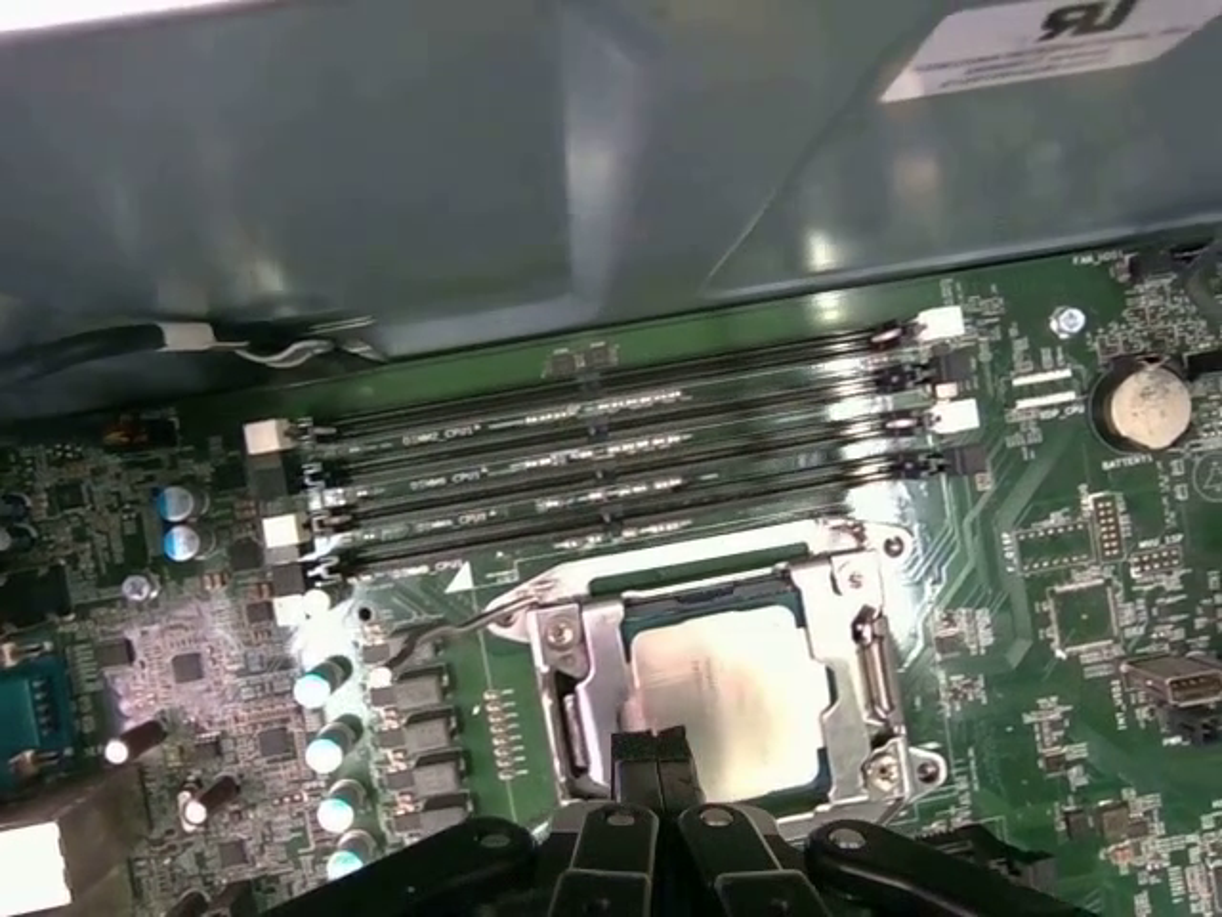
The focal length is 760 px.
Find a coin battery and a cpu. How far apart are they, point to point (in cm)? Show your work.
Coin battery: pixel (1138, 404), depth ≈ 17.9 cm
Cpu: pixel (736, 698), depth ≈ 17.3 cm
Difference in the image plane ≈ 11.9 cm
Depth difference = 17.9 − 17.3 = 0.6 cm
Total distance = √(difference in the image plane² + depth difference²) = √(11.9² + 0.6²) = 11.9 cm
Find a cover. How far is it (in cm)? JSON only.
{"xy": [604, 661], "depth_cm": 17.2}
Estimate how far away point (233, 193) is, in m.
0.082
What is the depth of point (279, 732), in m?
0.175
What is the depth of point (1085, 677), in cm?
18.5
